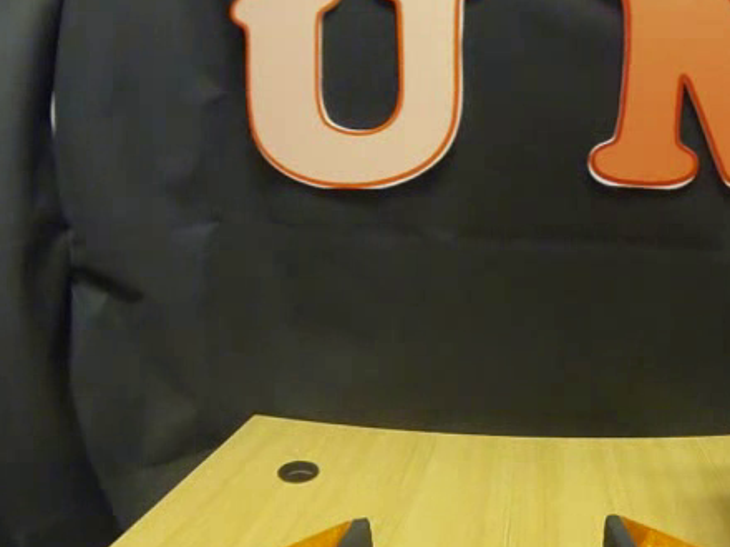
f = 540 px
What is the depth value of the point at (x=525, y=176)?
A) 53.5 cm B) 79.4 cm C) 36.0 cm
A)
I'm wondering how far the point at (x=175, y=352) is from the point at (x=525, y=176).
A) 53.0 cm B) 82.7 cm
A)
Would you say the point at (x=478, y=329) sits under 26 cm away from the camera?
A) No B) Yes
A)
